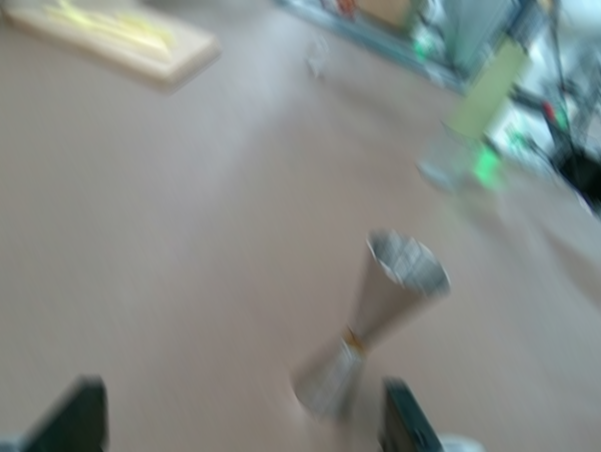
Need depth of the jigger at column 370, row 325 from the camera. around 10.5 in
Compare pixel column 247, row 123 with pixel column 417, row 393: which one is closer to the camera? pixel column 417, row 393
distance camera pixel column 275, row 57 around 41.9 in
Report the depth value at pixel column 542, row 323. around 20.9 in
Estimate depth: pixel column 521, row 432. around 14.4 in
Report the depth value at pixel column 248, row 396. around 11.2 in
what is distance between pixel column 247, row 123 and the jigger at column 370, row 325 around 17.7 in
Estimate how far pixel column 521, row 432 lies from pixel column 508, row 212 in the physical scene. around 20.5 in
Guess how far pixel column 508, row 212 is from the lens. around 32.2 in
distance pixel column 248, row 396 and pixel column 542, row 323 around 15.2 in
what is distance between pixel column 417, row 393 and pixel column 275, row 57 around 34.9 in
